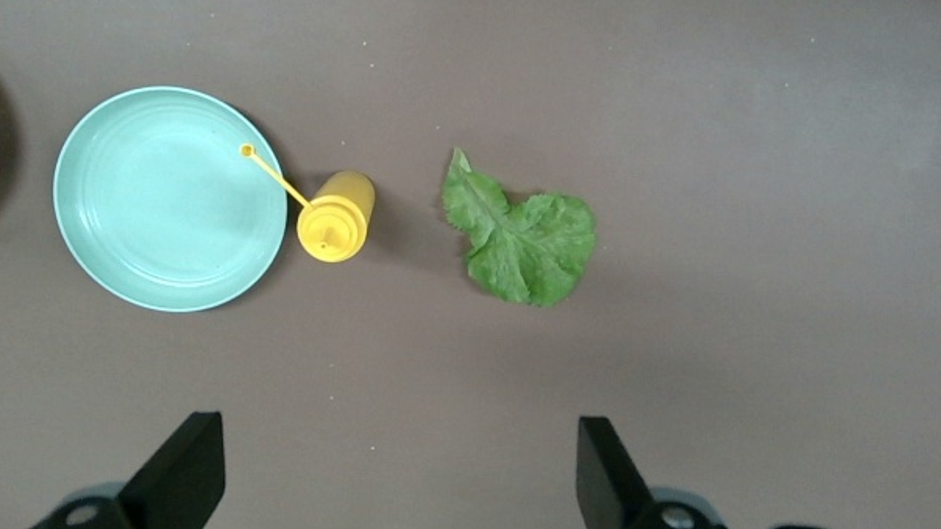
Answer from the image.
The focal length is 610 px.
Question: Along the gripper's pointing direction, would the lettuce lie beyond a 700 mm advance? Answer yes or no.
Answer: No.

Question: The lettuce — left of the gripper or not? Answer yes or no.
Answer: No.

